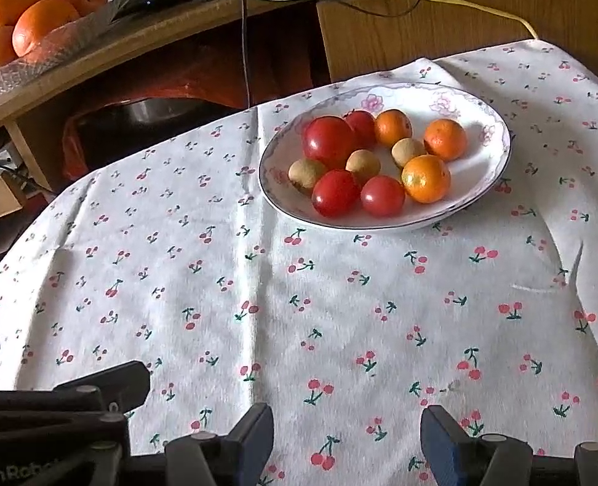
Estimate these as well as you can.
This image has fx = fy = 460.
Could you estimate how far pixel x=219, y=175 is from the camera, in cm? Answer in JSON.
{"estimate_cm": 40.9}
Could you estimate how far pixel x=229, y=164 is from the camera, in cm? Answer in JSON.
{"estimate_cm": 41.7}
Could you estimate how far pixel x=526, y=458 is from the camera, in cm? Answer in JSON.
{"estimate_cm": 7.5}
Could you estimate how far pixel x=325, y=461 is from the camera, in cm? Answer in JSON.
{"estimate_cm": 20.5}
